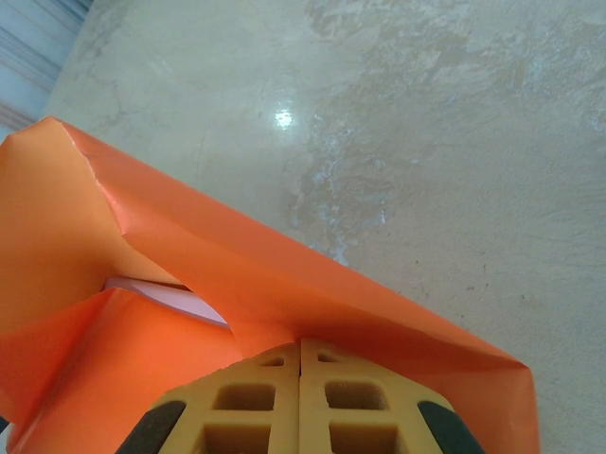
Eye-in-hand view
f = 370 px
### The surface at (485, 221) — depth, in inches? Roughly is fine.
About 9 inches.

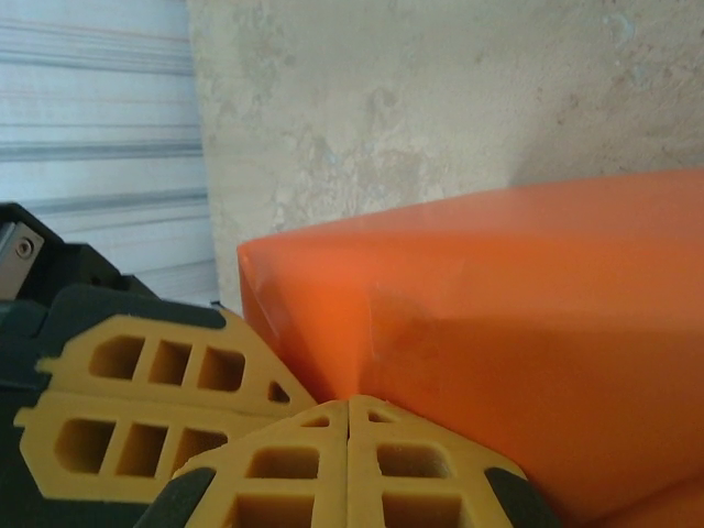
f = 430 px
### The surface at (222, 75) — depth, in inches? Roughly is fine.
About 20 inches.

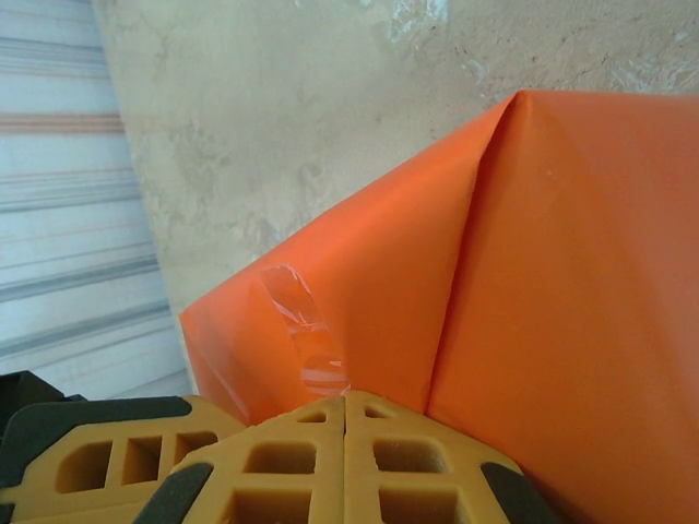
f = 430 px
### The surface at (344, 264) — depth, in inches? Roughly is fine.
About 3 inches.

